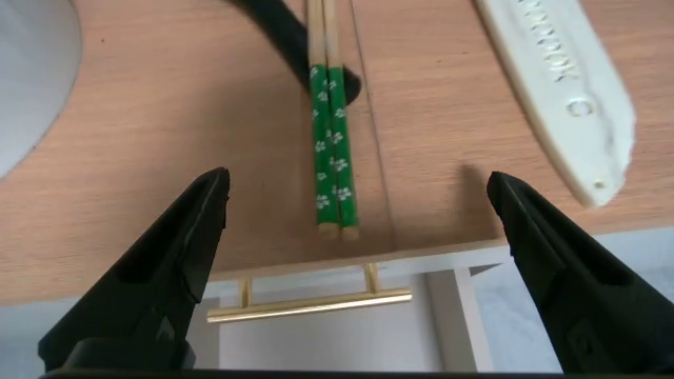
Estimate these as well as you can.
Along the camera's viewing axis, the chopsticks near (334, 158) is 14 cm out.
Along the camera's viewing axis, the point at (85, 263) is 14 cm out.
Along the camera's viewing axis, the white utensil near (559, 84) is 15 cm out.
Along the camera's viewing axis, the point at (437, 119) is 16 cm out.
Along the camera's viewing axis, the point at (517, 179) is 12 cm out.
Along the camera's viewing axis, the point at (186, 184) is 15 cm out.
